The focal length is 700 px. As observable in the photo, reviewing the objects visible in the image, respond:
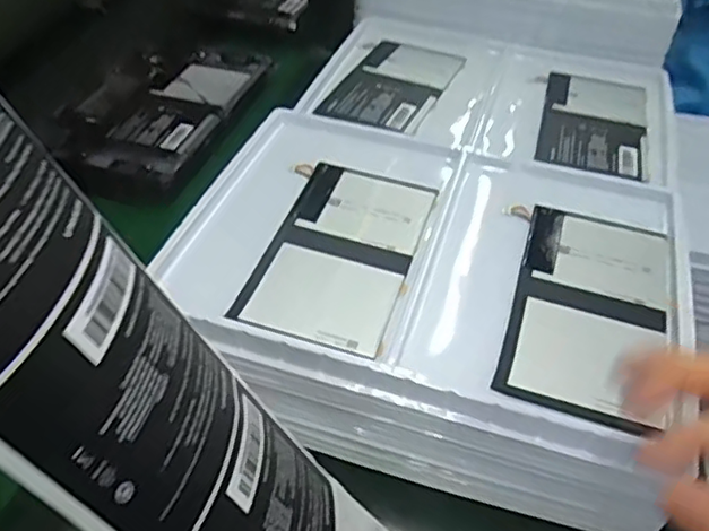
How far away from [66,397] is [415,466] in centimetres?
26.7

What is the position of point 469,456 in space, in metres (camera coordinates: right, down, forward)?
(0.065, 0.108, 0.396)

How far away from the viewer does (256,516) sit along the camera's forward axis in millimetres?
244

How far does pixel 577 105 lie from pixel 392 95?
172 mm

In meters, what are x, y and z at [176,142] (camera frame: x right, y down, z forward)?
(-0.163, -0.113, 0.643)

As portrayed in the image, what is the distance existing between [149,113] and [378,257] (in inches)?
13.39

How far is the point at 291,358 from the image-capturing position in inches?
15.46

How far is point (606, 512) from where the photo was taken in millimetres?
390

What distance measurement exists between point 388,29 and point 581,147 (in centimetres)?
25.5

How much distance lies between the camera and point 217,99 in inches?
27.33

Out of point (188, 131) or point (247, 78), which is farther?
point (247, 78)

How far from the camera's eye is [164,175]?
1.989 ft

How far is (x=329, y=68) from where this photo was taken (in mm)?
685

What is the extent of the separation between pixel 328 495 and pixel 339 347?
0.111 meters

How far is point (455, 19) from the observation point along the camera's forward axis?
0.732 m

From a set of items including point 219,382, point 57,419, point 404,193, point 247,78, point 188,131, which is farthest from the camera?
point 247,78

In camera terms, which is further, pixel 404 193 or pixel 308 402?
pixel 404 193

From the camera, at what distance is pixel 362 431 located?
16.08 inches

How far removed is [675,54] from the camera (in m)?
1.079

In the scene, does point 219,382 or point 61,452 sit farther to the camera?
point 219,382

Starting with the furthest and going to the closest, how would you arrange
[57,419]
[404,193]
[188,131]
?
1. [188,131]
2. [404,193]
3. [57,419]

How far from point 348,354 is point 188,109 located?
0.390 meters

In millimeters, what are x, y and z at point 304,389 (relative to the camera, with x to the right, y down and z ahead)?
(-28, 71, 401)
